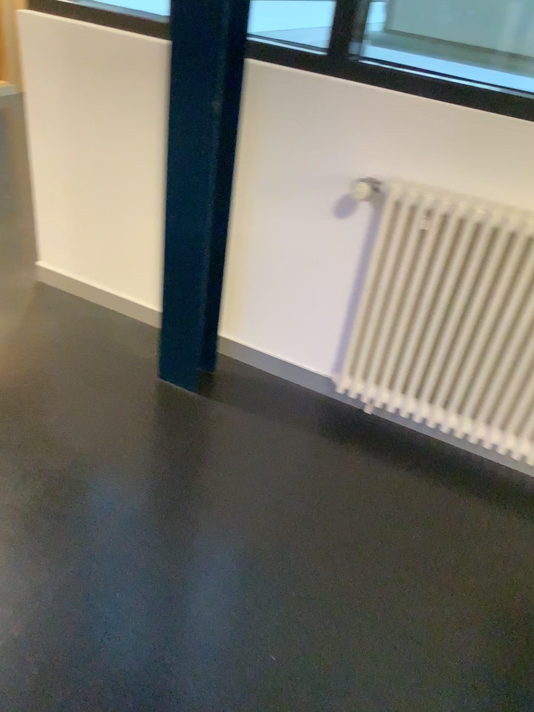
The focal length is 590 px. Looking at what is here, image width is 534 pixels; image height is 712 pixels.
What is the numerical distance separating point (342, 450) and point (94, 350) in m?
1.00

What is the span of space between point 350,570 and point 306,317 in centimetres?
89

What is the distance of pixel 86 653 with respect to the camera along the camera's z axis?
1308 millimetres

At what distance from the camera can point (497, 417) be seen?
1.86m

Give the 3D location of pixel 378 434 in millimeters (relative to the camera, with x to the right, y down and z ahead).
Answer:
(395, 301, 2078)

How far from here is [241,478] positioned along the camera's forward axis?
1.80 meters

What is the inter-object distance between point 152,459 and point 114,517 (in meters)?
0.24

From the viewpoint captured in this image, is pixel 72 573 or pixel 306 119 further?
pixel 306 119

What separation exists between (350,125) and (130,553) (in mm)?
1342

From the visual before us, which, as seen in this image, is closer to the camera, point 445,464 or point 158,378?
point 445,464

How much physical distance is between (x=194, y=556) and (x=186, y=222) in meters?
0.99

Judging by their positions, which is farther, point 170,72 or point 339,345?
point 339,345

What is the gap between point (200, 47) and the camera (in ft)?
5.00

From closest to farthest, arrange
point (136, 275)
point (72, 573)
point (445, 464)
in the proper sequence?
point (72, 573) < point (445, 464) < point (136, 275)

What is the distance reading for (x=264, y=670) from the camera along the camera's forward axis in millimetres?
1331

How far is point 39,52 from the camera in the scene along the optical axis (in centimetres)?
210

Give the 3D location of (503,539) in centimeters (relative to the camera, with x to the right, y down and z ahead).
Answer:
(70, 57, 175)

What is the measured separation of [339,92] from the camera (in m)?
1.70

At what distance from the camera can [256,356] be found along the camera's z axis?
7.56ft

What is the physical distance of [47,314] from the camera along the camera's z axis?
7.95ft

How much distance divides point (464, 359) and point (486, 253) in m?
0.35

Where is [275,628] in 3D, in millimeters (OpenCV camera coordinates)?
(22, 673, 1419)

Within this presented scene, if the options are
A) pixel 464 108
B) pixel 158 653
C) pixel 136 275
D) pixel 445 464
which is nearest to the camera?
pixel 158 653
